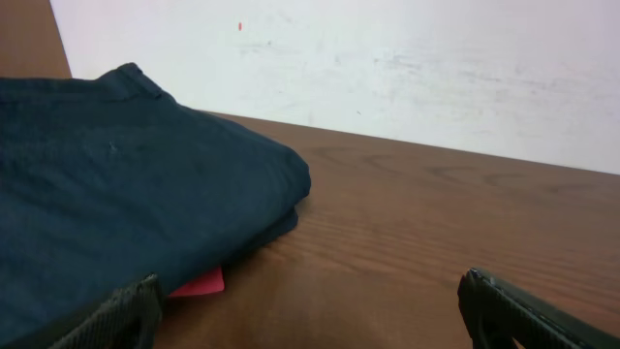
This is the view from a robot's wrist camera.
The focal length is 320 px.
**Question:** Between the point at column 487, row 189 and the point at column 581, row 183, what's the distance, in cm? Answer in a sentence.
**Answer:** Going straight from the point at column 487, row 189 to the point at column 581, row 183 covers 20.1 centimetres.

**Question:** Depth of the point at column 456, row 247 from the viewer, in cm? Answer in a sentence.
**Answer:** The z-distance from the camera to the point at column 456, row 247 is 36.9 centimetres.

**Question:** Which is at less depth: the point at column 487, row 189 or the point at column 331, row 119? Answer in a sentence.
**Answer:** The point at column 487, row 189 and the point at column 331, row 119 differ in depth, and the closer of them is the point at column 487, row 189.

